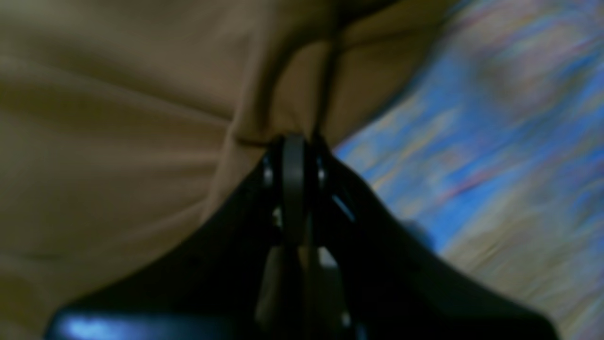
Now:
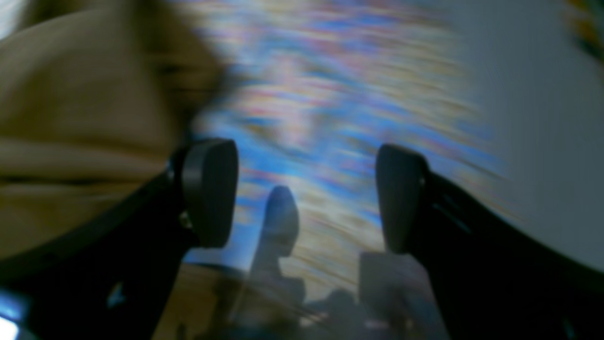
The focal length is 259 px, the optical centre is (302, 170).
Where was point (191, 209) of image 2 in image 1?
on the gripper
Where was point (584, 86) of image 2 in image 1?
out of view
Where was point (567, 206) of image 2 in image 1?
out of view
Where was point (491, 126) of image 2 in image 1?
out of view
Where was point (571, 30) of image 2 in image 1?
out of view
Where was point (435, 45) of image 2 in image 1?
out of view
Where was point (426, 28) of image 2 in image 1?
out of view
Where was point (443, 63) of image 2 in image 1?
out of view
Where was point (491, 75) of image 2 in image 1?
out of view
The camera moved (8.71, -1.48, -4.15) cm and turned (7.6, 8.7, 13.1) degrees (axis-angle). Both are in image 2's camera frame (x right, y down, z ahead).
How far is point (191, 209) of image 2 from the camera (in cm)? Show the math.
Same point in image 1: it moves with the camera, so can't triangulate
Depth by eye ≈ 7.6 cm
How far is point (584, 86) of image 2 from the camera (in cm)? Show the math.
Same point in image 1: out of view, so can't triangulate
Depth by eye ≈ 23.1 cm
